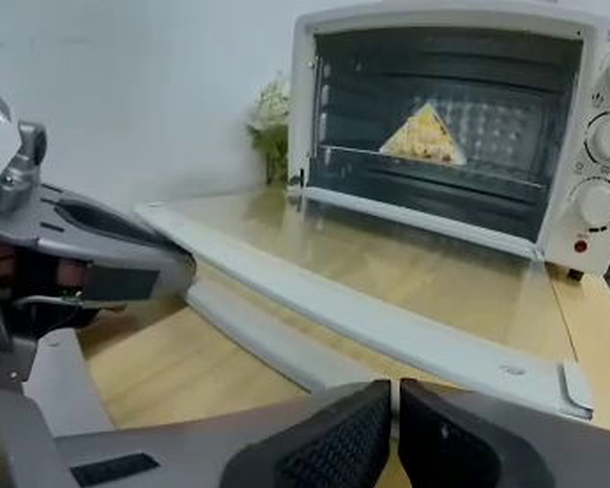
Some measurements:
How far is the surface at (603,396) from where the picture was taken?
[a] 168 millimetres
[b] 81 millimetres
b
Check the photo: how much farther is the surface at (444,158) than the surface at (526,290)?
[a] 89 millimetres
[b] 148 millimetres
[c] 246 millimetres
a
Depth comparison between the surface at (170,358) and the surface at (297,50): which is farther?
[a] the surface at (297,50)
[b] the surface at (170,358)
a
